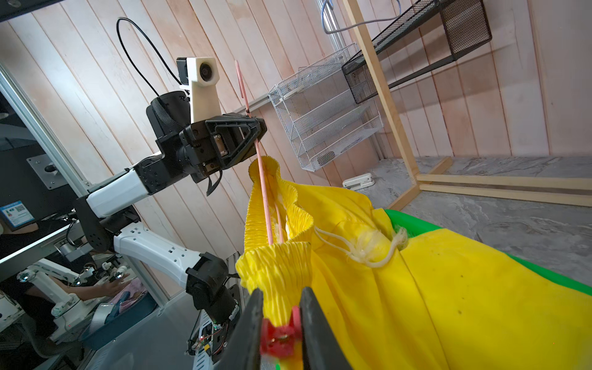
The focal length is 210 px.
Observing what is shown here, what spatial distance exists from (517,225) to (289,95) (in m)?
0.604

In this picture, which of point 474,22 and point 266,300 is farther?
point 474,22

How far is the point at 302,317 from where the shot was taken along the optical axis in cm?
7.2

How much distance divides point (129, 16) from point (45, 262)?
0.857 metres

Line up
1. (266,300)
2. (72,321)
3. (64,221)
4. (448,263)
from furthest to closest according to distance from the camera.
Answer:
(72,321) > (64,221) > (448,263) > (266,300)

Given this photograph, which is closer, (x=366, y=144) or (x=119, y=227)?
(x=119, y=227)

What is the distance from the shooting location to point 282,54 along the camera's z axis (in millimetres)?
792

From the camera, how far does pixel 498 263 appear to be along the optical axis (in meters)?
0.188

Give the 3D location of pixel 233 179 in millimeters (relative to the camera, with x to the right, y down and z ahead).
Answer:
(-193, -10, 792)

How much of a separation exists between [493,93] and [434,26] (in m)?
0.214

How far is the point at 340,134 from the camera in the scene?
795mm

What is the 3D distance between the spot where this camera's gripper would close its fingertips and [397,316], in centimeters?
15.3

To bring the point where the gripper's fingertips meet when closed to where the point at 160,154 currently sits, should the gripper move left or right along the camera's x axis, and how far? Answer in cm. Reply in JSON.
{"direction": "left", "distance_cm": 21.1}

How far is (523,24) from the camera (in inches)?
16.11

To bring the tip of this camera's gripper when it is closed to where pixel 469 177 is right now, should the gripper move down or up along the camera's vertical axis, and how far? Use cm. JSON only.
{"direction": "up", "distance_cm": 6.0}

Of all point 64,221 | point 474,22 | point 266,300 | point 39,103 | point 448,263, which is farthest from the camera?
point 64,221

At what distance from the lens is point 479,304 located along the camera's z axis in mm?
173

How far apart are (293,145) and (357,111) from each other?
0.263 meters

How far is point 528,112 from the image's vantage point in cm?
46.0

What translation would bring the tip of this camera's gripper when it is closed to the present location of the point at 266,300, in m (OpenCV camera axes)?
(-0.010, 0.006, 0.011)

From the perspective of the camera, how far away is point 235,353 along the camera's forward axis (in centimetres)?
6.1

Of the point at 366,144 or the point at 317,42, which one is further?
the point at 366,144

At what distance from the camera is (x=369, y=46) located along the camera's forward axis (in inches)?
18.32

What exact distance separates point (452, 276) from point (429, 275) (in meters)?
0.018

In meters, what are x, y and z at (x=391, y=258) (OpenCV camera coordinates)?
(0.120, 0.079, 0.232)

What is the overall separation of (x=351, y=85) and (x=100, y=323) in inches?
44.36

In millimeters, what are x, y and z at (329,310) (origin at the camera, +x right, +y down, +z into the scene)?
(17, 45, 78)
